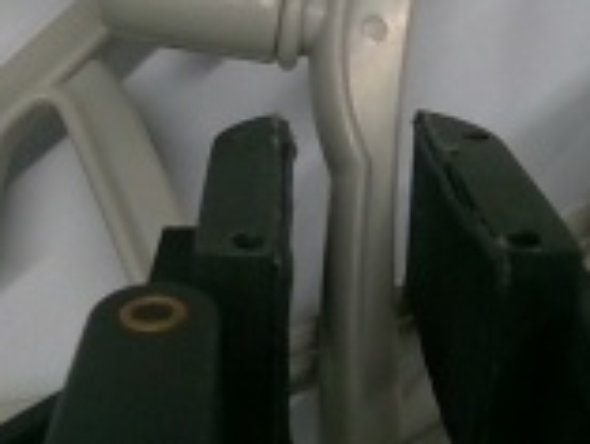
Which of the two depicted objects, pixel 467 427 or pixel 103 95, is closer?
pixel 467 427

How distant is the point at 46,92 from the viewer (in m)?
0.125

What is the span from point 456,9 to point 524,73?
16 mm

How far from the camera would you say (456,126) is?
9.6cm

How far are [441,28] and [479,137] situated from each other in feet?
0.160

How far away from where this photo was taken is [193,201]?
12.9 centimetres

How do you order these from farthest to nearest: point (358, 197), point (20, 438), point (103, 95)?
1. point (103, 95)
2. point (358, 197)
3. point (20, 438)

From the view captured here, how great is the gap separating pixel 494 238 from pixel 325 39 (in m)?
0.029

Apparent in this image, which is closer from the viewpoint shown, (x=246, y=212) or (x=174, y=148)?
(x=246, y=212)

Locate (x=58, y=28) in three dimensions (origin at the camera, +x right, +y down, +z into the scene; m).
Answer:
(-0.039, -0.032, 0.131)

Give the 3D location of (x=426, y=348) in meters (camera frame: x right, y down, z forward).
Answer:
(0.014, 0.013, 0.091)

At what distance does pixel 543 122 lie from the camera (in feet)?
0.446

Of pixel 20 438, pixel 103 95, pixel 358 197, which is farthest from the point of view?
pixel 103 95

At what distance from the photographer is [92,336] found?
0.067m

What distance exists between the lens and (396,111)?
9.0 cm

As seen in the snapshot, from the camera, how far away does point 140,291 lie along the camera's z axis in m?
0.072

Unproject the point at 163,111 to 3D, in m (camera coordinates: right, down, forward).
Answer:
(-0.022, -0.018, 0.132)

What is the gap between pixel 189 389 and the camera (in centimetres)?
6.2

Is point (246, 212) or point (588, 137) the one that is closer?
point (246, 212)

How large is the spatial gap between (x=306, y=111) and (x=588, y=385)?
7.4 centimetres

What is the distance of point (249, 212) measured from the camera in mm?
80

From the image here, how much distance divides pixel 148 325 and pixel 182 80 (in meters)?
0.072
